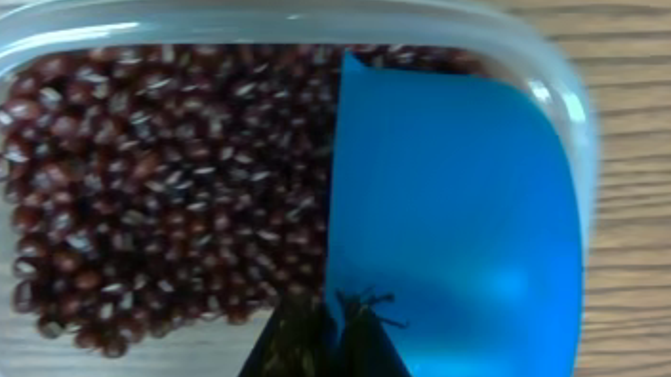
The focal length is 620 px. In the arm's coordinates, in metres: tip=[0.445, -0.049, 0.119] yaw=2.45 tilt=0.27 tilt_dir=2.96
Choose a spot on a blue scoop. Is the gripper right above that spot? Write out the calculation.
Blue scoop: pixel (469, 244)
Going straight down, the gripper lands at: (270, 144)
Gap right in the image ≈ 0.028 m
Gap up in the image ≈ 0.006 m (measured parallel to the ground, though from here the point appears below the landing spot)
Image right, in the arm's axes = (cos(yaw), sin(yaw)) = (cos(2.45), sin(2.45)) = (-0.770, 0.638)
Image up, in the arm's axes = (-sin(yaw), cos(yaw)) = (-0.638, -0.770)
Move = gap right * image right + gap up * image up = 0.028 * (-0.770, 0.638) + 0.006 * (-0.638, -0.770) = (-0.025, 0.013) m
New position = tip + move = (0.445, -0.049) + (-0.025, 0.013) = (0.420, -0.036) m
Length of the move = sqrt((-0.025)^2 + 0.013^2) = 0.028 m
Lined up (within 0.02 m)? 0.028 >= 0.02, so no
